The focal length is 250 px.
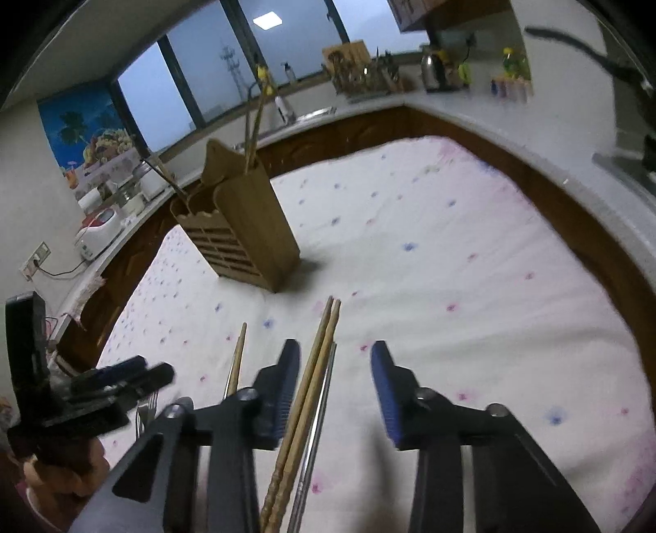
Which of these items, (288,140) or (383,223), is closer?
(383,223)

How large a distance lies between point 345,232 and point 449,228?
135mm

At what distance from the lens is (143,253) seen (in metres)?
1.043

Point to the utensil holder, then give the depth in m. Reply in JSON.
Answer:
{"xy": [242, 230], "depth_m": 0.243}

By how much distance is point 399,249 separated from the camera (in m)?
0.274

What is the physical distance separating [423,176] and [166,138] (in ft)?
7.637

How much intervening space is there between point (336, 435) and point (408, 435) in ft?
0.386

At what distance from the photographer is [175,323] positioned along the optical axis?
322 mm

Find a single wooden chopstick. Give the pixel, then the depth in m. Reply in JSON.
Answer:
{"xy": [238, 361], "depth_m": 0.234}

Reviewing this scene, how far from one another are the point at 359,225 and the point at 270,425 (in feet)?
0.978

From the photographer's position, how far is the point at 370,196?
1.252 feet

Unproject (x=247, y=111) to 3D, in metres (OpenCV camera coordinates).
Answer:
(-0.608, -1.209, 1.425)

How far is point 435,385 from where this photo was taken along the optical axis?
16.1cm

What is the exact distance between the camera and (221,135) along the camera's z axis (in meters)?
1.546

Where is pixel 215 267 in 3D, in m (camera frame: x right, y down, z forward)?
(-0.175, -0.021, 0.350)

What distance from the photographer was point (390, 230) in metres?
0.305

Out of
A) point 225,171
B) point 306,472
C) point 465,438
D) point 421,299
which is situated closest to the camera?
point 465,438

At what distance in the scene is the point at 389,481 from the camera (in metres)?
0.123

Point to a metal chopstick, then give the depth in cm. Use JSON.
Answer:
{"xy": [322, 406], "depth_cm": 17.9}

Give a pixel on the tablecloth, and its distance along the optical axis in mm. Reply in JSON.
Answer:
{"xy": [451, 246], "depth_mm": 250}

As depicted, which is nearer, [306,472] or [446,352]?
[306,472]
